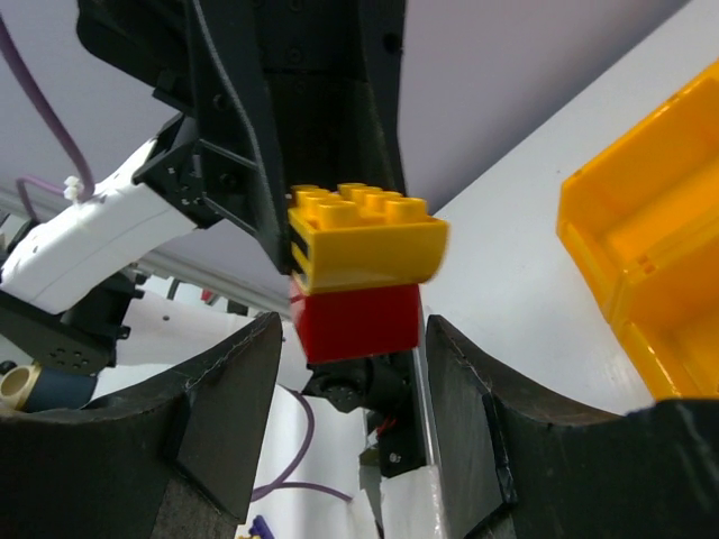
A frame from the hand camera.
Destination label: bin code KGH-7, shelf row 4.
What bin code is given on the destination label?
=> The bin code is KGH-7.
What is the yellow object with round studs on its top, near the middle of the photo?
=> It is a plastic toy building brick.
Tell me how much more distant the surface at (575, 184) is than the red lego near (357, 320). Tell me briefly.
=> Just about 11.0 inches.
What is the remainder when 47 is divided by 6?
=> The remainder is 5.
Give me the range from the camera to the surface at (108, 327). Tell me briefly.
=> 15.4 inches or so.
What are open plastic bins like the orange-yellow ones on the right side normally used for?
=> They are normally used for storing and sorting small items.
Does the surface at (211, 25) or the surface at (54, 91) sit farther from the camera? Tell me briefly.
=> The surface at (54, 91), I'd say.
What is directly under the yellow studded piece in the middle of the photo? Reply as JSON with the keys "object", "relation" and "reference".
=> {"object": "red block", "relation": "under", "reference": "yellow studded piece"}
